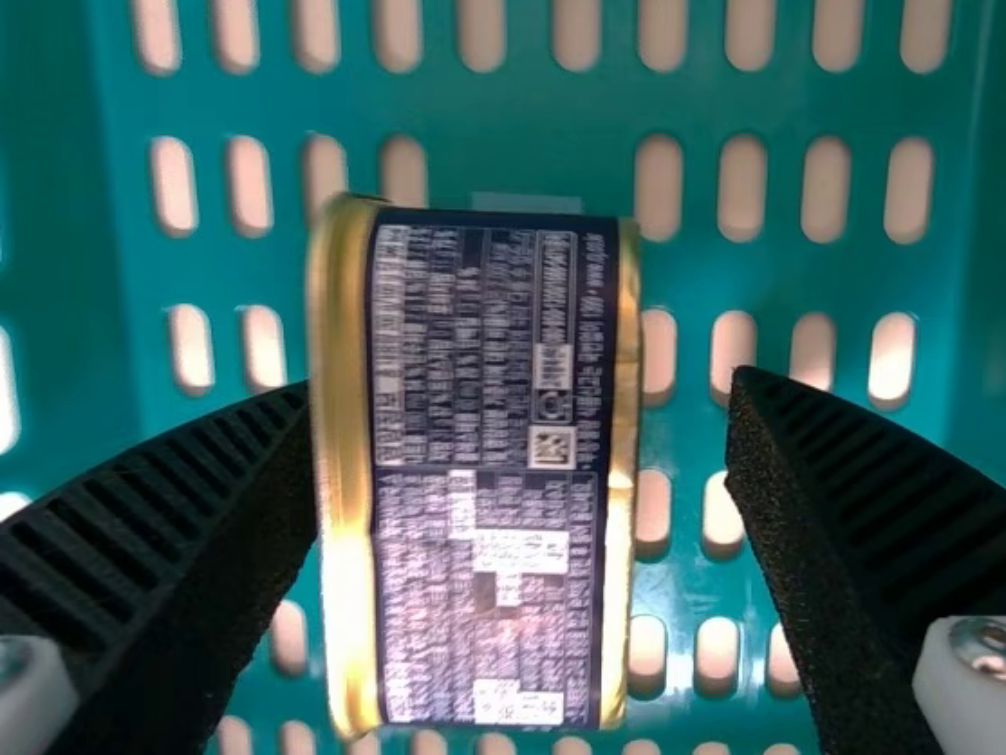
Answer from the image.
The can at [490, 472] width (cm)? Best guess: 5.1 cm.
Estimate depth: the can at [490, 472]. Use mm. Approximately 114 mm.
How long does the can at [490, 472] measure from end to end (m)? About 0.089 m, I think.
